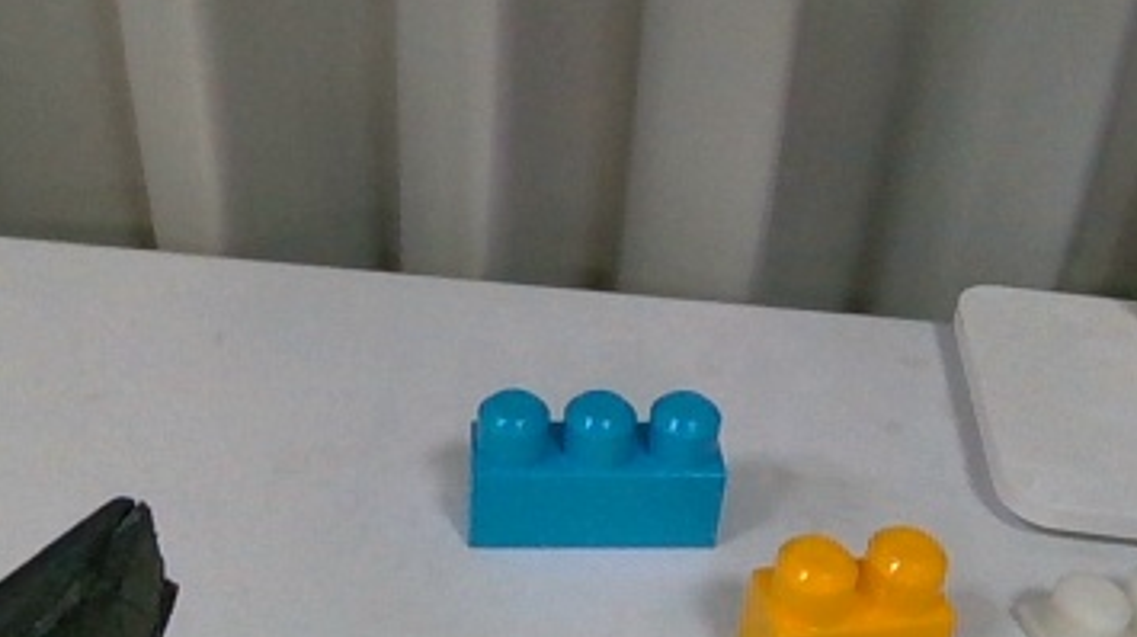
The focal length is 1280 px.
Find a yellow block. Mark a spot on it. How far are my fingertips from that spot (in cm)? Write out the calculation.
Where the fingertips would meet: pixel (689, 538), depth ≈ 10.2 cm
Yellow block: pixel (850, 619), depth ≈ 42.5 cm
Ahead = object depth − fingertip depth = 42.5 − 10.2 = 32.3 cm
Right of the fingertips ≈ 8.6 cm
Down from the fingertips ≈ 8.5 cm
Total distance = √(ahead² + right² + down²) = √(32.3² + 8.6² + 8.5²) = 34.5 cm
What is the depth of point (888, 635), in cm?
42.8
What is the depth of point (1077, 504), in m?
0.52
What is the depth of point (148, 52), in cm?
65.5
